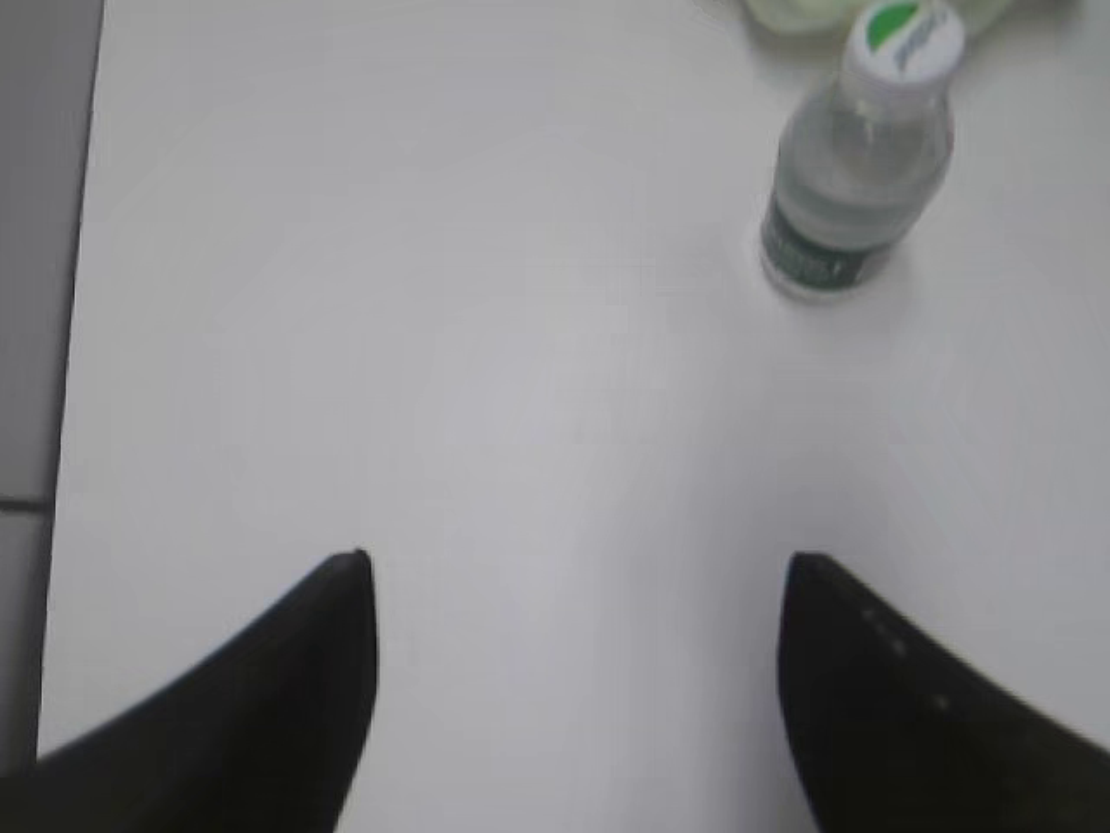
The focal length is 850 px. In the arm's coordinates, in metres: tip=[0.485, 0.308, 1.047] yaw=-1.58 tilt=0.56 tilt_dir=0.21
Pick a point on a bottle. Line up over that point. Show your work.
Bottle: pixel (864, 148)
Going straight down, the gripper lands at: (642, 574)
Gap right in the picture ≈ 0.078 m
Gap up in the picture ≈ 0.142 m
Picture right, in the arm's axes = (cos(yaw), sin(yaw)) = (cos(-1.58), sin(-1.58)) = (-0.009, -1.000)
Picture up, in the arm's axes = (-sin(yaw), cos(yaw)) = (1.000, -0.009)
Move = gap right · picture right + gap up · picture up = 0.078 · (-0.009, -1.000) + 0.142 · (1.000, -0.009) = (0.141, -0.079) m
Target = tip + move = (0.485, 0.308) + (0.141, -0.079) = (0.626, 0.229) m
Length of the move = √(0.141² + (-0.079)²) = 0.162 m
Lined up before the move (within 0.02 m)? 0.162 ≥ 0.02, so no
